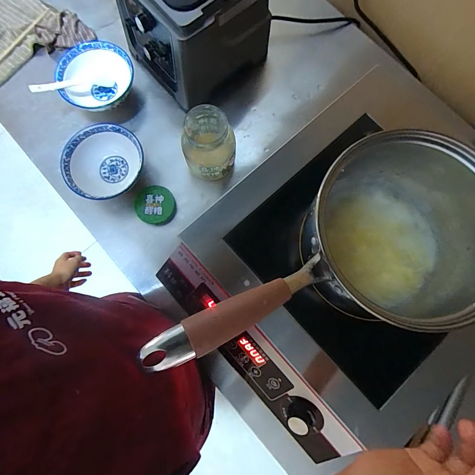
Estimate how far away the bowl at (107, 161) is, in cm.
58.3
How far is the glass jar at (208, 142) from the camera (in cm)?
56.5
